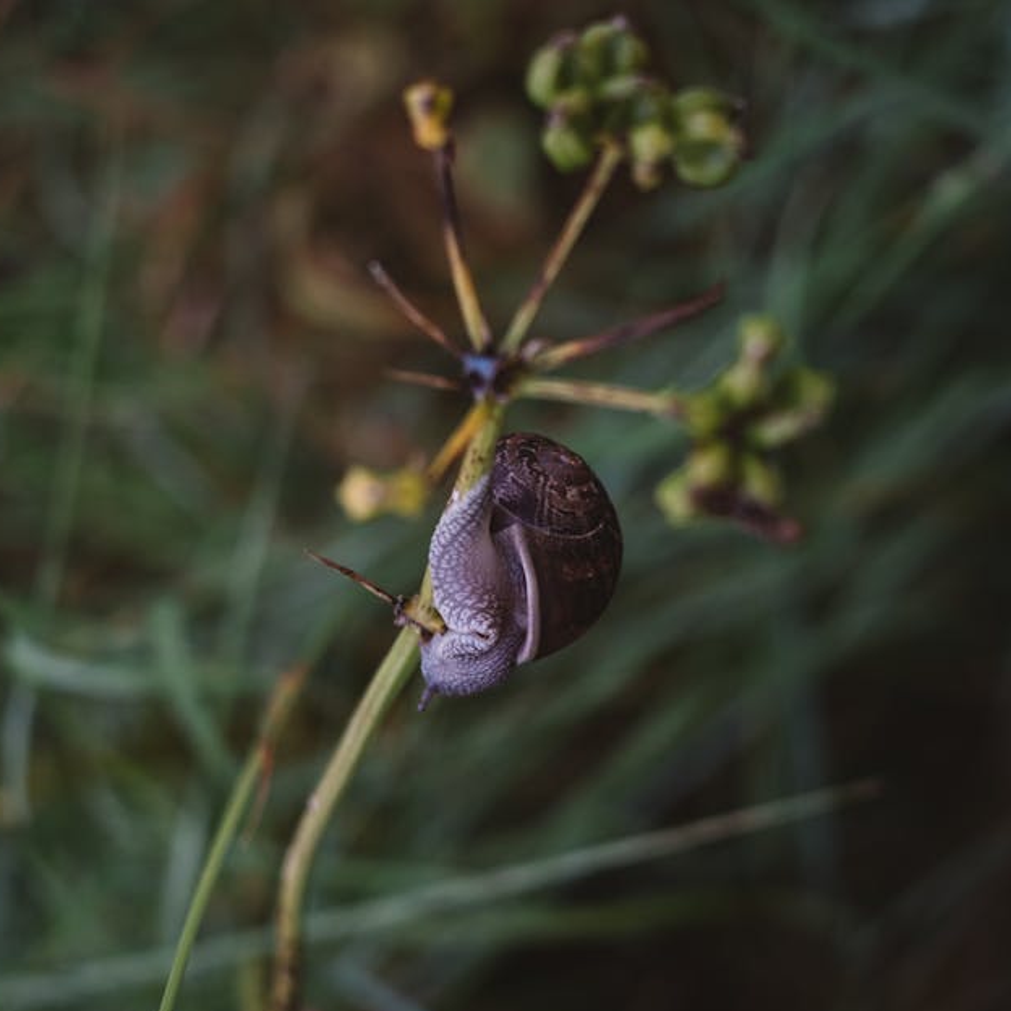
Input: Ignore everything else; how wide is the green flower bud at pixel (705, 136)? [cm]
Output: 0.7 centimetres.
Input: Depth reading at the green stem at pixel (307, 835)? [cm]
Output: 20.6 centimetres.
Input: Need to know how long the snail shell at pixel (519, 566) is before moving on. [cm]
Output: 2.7 centimetres.
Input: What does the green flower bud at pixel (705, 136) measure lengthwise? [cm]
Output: 1.1 centimetres.
